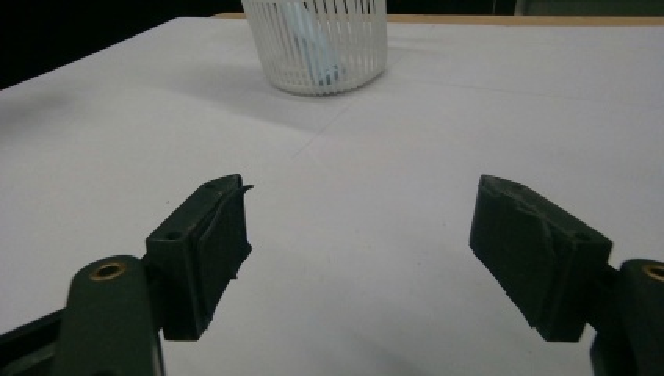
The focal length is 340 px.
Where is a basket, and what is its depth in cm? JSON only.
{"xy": [317, 47], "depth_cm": 27.8}
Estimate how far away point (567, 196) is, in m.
0.178
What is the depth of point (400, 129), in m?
0.250
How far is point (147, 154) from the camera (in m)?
0.277
